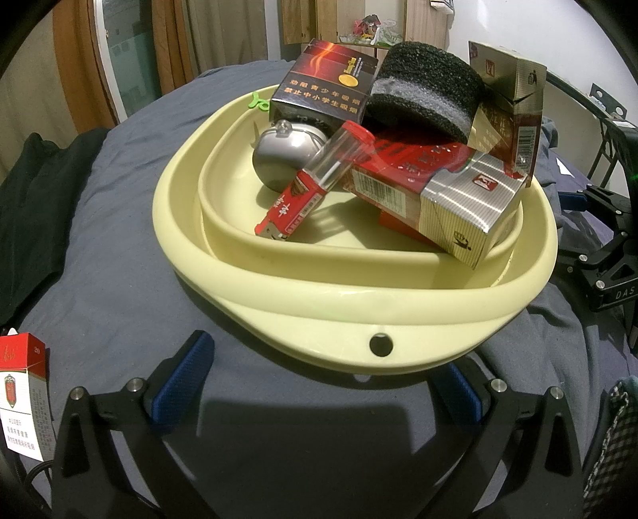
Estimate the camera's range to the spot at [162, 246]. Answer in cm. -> Roughly 10.3 cm.
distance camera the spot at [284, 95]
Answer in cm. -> Roughly 12.3 cm.
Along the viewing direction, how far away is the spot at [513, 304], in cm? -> Its depth is about 7.7 cm.
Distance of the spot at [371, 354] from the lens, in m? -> Somewhere near 0.074 m.
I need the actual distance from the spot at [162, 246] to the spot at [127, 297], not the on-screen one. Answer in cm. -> Roughly 6.3 cm.
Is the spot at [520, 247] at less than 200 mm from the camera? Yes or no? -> Yes
